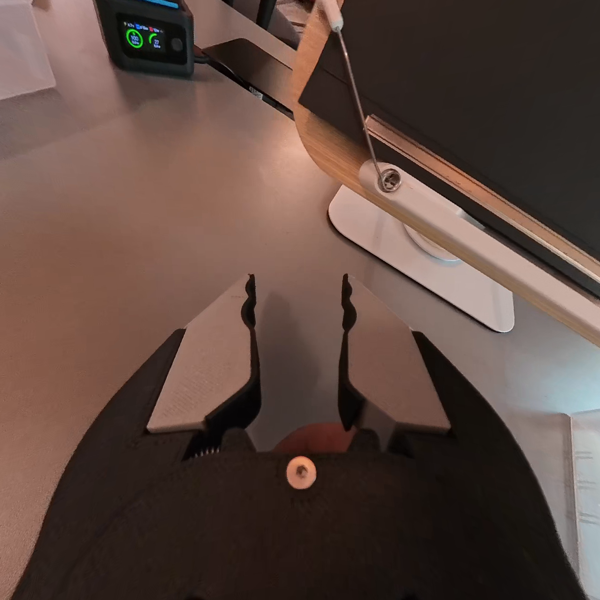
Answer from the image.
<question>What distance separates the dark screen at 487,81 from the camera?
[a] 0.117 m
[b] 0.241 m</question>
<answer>a</answer>
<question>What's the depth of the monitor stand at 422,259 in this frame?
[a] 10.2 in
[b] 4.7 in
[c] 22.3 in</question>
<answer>a</answer>
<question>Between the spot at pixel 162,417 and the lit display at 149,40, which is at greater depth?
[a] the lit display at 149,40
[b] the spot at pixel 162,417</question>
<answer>a</answer>
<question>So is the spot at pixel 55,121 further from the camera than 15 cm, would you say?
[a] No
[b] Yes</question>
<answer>b</answer>
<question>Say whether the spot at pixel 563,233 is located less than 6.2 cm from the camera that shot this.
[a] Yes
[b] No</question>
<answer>b</answer>
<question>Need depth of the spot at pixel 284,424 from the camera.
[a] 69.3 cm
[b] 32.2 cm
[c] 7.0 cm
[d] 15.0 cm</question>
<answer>d</answer>
